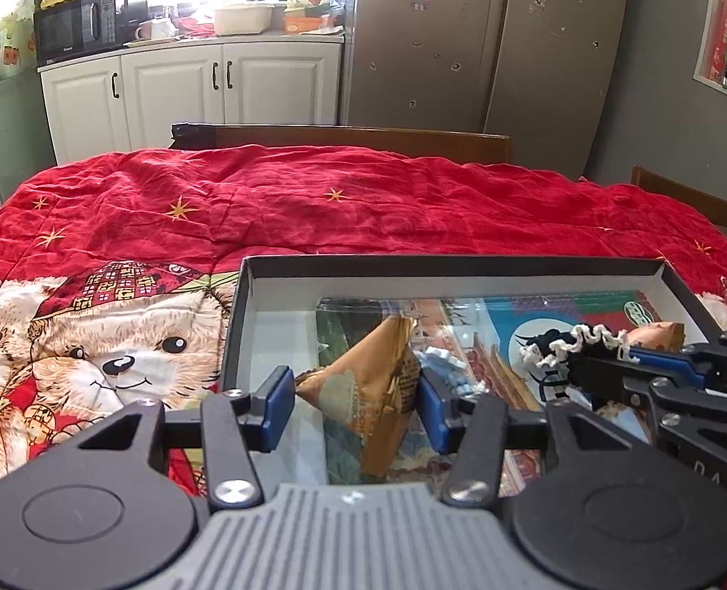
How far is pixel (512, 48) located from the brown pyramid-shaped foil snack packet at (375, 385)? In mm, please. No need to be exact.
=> About 1266mm apart.
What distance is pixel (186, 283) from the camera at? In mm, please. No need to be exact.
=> Around 246mm.
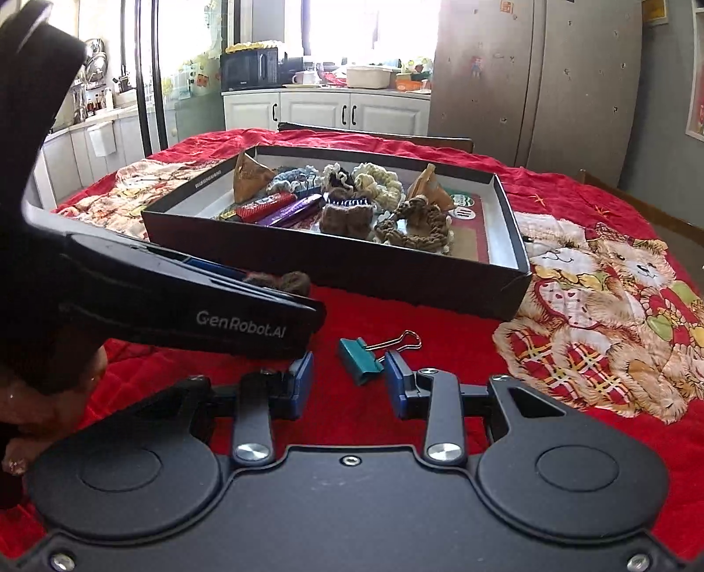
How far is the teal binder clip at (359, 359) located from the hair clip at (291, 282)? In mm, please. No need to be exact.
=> About 61mm apart.
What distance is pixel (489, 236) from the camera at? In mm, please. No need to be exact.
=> Around 289mm.
